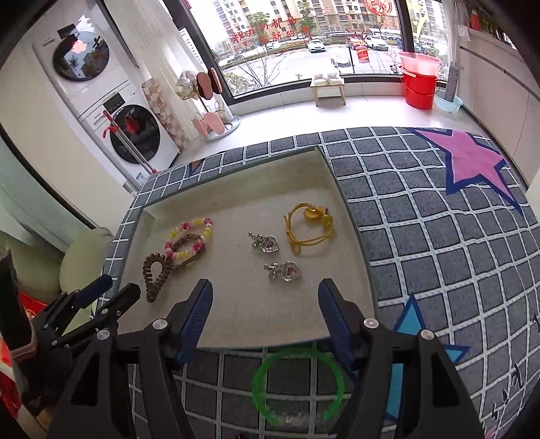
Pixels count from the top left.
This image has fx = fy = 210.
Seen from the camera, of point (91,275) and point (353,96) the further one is point (353,96).
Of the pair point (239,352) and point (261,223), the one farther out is point (261,223).
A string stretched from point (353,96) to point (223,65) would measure 1201 millimetres.
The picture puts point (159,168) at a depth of 1494 millimetres.
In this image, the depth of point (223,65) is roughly 1426 millimetres.
